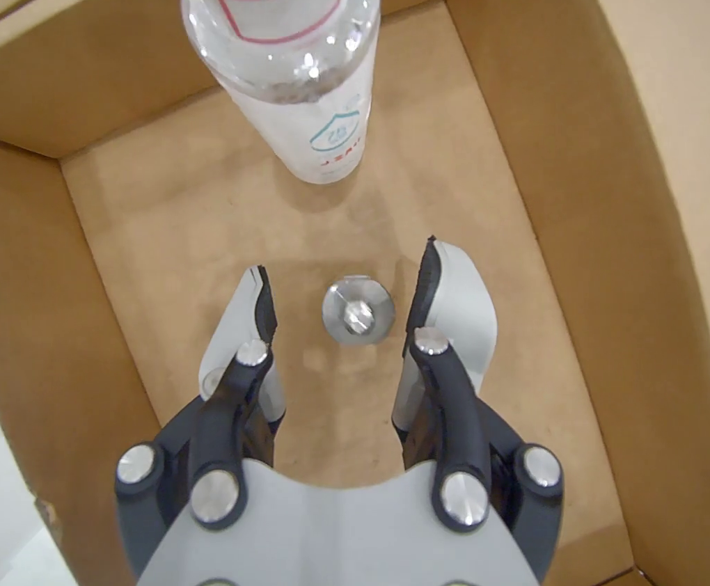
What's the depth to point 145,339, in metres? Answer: 0.16 metres.
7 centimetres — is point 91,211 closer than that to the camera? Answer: No.
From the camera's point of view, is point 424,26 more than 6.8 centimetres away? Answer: Yes.
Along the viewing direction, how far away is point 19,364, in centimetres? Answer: 11 centimetres.
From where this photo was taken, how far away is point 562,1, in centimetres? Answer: 9 centimetres.
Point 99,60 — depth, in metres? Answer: 0.11 metres.
